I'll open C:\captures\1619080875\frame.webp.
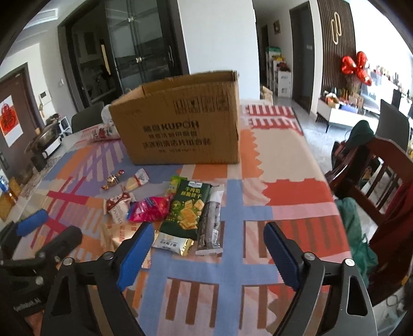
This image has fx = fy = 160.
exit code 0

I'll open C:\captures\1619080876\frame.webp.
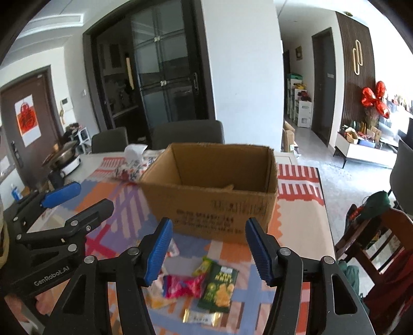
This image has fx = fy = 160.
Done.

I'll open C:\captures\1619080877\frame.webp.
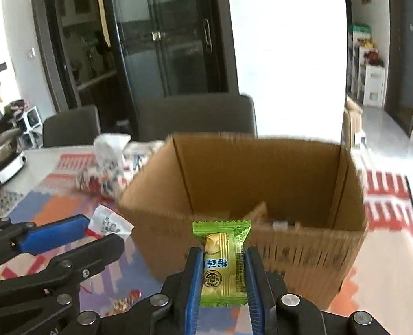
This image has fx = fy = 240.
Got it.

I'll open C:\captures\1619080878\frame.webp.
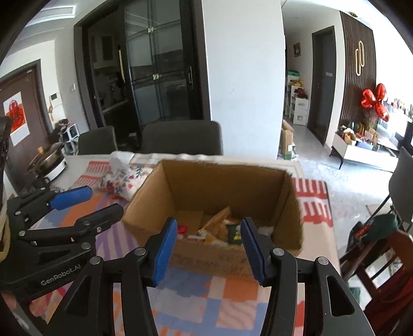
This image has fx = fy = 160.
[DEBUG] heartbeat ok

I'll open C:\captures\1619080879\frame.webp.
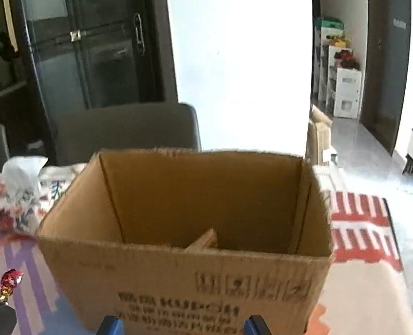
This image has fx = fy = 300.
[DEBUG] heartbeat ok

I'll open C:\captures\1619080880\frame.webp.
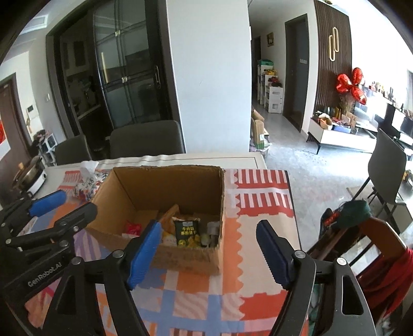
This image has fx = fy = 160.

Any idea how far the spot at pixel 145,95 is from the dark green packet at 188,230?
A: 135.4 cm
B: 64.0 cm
A
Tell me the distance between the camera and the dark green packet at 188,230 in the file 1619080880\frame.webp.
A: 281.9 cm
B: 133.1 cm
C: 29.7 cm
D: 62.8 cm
C
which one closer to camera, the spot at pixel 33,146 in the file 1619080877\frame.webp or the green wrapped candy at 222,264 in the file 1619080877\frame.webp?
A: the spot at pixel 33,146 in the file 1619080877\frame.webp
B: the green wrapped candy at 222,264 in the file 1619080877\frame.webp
B
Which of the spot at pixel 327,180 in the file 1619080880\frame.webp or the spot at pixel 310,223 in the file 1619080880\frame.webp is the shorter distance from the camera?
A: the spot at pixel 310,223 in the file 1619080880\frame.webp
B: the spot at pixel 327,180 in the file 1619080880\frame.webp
A
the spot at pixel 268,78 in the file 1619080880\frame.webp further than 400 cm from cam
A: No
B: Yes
A
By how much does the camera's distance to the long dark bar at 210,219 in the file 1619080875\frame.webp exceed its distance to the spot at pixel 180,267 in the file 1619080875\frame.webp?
2.7 cm.
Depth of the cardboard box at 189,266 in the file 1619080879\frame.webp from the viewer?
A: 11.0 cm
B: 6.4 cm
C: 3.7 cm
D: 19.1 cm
D
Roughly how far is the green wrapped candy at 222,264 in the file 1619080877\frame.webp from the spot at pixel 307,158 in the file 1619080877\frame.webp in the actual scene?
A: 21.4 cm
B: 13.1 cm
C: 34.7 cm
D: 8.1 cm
A
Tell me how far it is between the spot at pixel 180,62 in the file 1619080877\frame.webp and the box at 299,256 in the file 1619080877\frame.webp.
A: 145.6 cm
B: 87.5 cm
A
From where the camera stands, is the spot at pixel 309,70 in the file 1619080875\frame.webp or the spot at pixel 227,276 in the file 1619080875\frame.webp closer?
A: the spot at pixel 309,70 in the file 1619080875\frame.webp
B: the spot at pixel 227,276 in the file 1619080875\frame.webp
B
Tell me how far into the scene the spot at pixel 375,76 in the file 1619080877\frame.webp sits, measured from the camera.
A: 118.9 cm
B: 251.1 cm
B
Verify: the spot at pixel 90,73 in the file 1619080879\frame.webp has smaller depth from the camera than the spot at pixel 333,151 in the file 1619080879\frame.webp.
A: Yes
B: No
A
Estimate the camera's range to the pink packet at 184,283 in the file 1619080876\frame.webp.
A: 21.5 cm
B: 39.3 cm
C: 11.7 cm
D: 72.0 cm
A
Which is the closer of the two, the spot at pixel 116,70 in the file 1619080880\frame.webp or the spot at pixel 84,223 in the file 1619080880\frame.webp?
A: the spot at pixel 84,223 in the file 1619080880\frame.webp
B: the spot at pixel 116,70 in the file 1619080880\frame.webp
A
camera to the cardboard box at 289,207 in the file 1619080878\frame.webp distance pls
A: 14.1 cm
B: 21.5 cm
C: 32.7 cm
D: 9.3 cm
B
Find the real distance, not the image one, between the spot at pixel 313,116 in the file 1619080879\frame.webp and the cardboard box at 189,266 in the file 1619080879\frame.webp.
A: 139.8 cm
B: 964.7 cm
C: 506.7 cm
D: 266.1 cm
A
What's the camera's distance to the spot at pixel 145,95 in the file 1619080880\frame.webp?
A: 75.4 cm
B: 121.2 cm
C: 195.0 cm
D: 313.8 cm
B
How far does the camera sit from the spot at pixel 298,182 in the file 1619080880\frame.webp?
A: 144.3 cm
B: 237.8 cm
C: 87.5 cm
A
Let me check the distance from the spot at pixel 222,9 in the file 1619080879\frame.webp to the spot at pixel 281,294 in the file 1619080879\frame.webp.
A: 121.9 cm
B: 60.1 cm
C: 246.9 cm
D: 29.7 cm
A
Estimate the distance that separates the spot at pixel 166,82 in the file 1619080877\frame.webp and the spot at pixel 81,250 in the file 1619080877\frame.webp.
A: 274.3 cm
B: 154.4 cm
B
